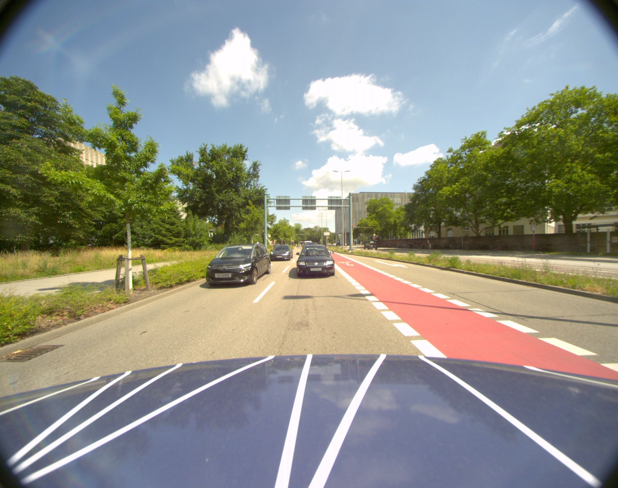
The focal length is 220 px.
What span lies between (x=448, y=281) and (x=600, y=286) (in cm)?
356

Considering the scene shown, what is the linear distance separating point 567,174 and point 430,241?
23.8m

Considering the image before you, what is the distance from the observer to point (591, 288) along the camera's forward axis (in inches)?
220

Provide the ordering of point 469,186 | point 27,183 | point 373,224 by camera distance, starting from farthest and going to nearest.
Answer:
point 373,224
point 469,186
point 27,183

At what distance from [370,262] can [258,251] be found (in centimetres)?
950

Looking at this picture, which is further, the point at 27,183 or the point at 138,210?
the point at 27,183

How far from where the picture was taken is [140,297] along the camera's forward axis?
21.9 feet

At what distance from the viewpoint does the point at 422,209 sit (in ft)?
124

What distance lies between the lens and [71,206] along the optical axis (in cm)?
1351

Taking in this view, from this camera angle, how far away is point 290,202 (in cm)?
2738

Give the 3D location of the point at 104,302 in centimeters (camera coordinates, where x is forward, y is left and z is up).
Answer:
(552, 524, -143)

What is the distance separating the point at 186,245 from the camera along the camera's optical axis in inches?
1036

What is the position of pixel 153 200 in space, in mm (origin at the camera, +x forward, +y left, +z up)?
(7208, 5195, 1539)

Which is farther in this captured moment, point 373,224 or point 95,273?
point 373,224

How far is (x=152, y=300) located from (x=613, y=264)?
25.8 m

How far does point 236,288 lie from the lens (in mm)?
8305

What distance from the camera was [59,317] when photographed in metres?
4.60

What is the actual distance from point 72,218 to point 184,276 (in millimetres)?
12505

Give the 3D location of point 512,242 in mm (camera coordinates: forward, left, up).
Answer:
(30165, -28109, 486)

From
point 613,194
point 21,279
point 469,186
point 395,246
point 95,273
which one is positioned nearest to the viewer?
point 21,279

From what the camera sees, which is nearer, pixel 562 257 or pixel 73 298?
pixel 73 298

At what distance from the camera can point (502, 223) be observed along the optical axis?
32686 millimetres

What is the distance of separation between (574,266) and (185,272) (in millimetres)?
23116
